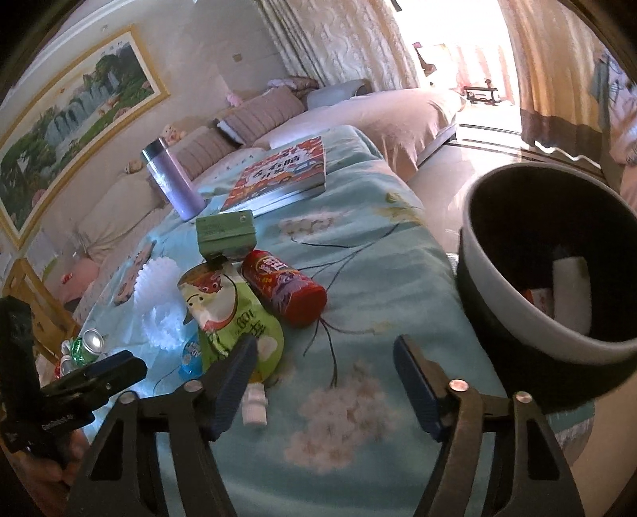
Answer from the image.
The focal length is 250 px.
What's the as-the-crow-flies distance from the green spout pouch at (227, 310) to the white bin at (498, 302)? 0.157m
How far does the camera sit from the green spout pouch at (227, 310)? 0.145m
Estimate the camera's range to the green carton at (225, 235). 0.166m
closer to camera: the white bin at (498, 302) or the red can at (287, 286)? the white bin
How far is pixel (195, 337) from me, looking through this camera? 0.175m
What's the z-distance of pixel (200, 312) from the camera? 0.144m
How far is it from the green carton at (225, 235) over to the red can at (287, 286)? 0.060m
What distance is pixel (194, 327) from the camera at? 0.189m
